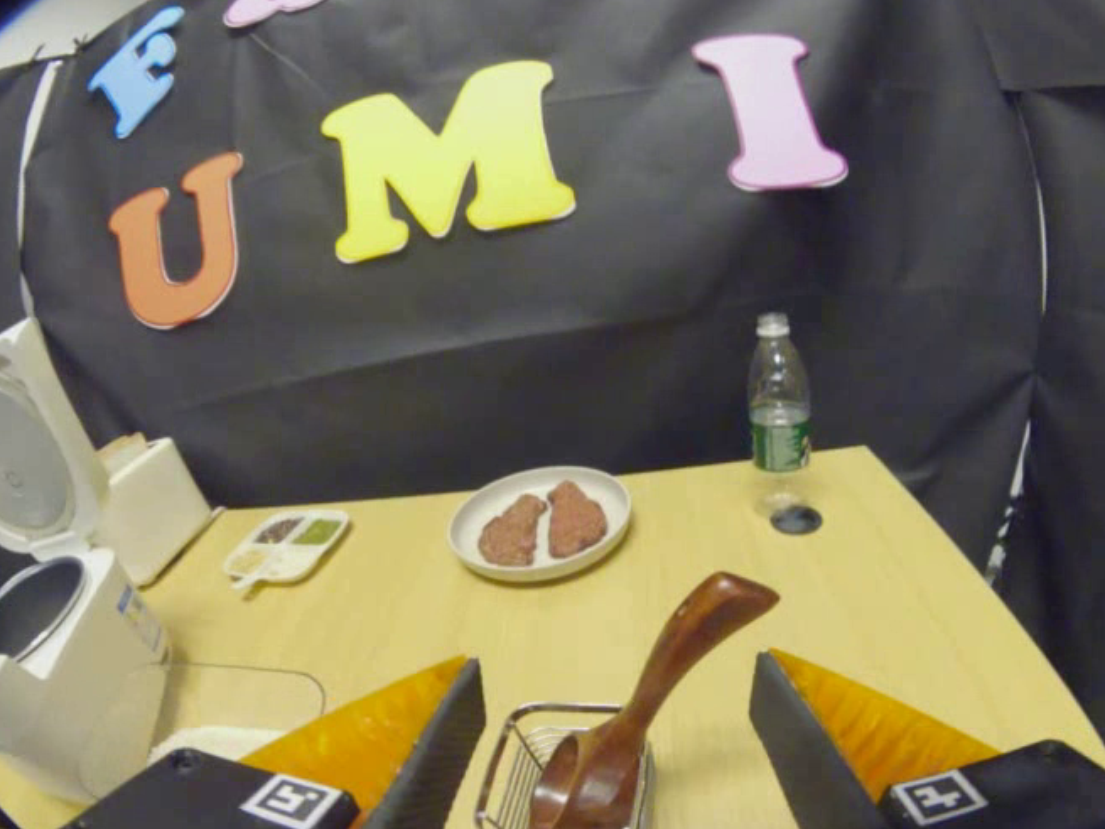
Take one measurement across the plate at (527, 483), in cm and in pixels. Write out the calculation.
Real size ~ 20.2 cm
Opposite edges: (449, 545), (632, 504)
Apparent size = sqrt((632 - 449)**2 + (545 - 504)**2) = 188 px
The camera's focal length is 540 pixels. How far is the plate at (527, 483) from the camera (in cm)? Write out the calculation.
Depth = focal length * real size / apparent size = 540 * 20.2 / 188 = 58.0 cm
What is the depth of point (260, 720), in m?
0.330
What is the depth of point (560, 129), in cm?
60.3
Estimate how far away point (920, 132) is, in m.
0.561
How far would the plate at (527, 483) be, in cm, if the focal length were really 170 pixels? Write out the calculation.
Depth = focal length * real size / apparent size = 170 * 20.2 / 188 = 18.3 cm
